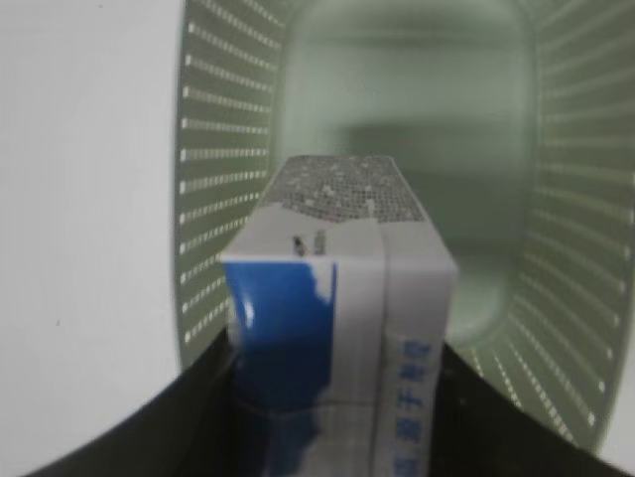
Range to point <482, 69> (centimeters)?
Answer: 22.6 cm
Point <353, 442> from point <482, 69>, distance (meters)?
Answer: 0.191 m
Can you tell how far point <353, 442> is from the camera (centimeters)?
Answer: 8.6 cm
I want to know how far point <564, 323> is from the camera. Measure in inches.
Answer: 7.5 in
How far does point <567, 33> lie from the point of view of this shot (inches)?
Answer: 7.9 in
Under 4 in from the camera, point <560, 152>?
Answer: no
